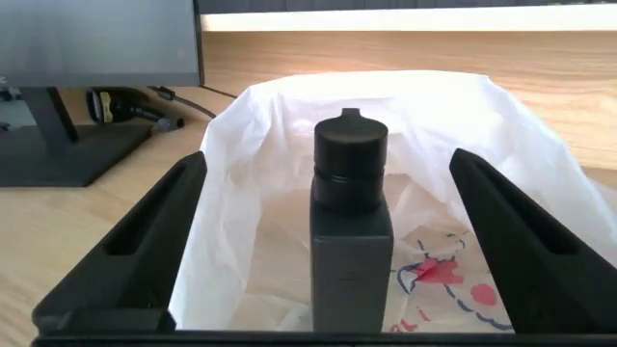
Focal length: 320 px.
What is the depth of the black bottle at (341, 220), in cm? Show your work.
Actual span ≈ 3.6 cm
Opposite edges: (309, 221), (389, 219)
Apparent span = √((389 - 309)² + (221 - 219)²) = 80 px
Distance = focal length × actual span / apparent span = 320 × 3.6 / 80 = 14.4 cm
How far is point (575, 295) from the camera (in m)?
0.065
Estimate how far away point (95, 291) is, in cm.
6.5
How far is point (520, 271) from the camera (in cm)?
8.2
